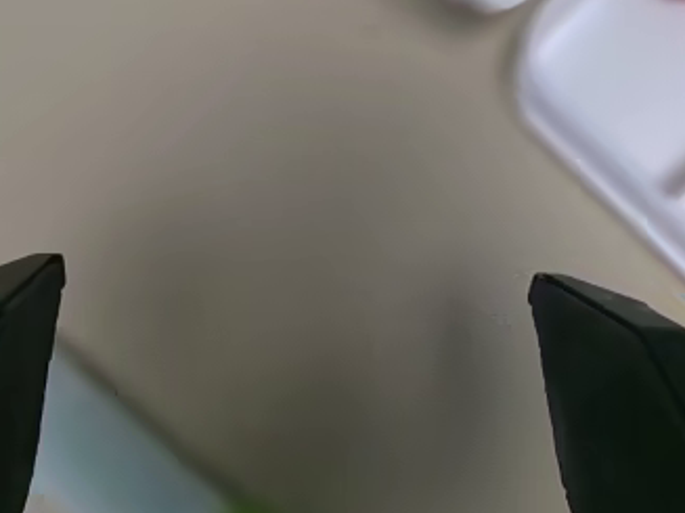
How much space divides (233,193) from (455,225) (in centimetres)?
5.0

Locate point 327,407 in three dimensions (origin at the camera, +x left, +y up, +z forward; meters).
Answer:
(0.003, -0.032, 0.177)

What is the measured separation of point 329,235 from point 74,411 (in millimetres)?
68

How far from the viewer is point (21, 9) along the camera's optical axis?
0.660 feet

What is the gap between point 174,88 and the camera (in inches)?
7.61

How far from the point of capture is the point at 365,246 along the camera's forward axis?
0.18m

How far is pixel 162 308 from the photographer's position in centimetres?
18.4

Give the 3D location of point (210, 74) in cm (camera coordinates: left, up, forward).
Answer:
(3.1, 4.3, 19.3)

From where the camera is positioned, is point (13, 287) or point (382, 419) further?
point (382, 419)

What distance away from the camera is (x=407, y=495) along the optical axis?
172mm

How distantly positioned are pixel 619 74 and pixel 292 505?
0.373ft

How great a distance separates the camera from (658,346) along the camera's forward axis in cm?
9.6

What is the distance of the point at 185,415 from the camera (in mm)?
179

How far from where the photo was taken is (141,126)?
0.19 m

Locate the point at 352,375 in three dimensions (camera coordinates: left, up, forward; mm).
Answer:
(-2, -25, 178)

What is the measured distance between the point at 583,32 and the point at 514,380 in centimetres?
7.5

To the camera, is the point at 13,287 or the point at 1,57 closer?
the point at 13,287

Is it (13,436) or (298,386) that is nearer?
(13,436)

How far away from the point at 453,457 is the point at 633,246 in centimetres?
5.7

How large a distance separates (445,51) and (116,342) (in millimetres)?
98

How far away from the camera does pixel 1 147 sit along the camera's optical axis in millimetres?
195
